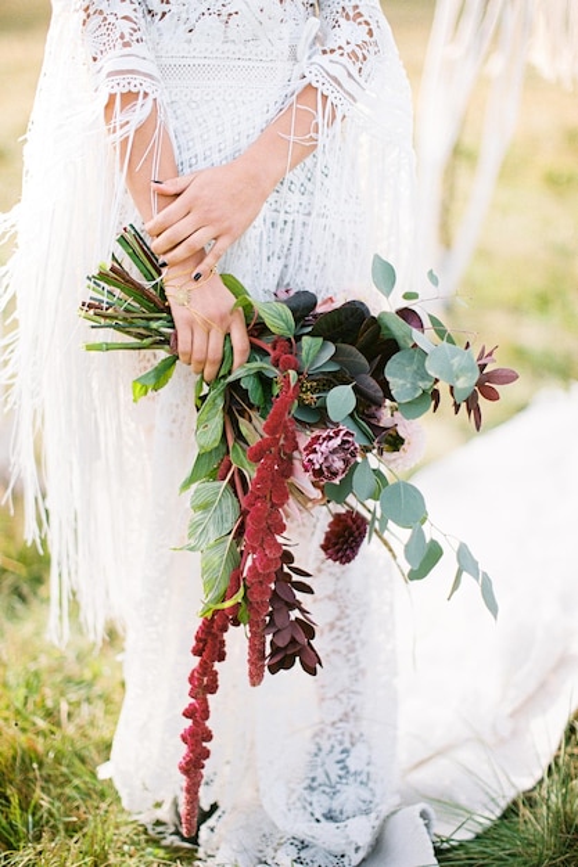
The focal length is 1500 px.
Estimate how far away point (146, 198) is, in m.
1.966
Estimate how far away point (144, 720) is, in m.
2.265
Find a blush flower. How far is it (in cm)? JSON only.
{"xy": [330, 453], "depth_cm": 175.8}
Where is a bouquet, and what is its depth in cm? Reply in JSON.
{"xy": [297, 456], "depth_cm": 193.0}
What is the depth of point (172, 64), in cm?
199.0
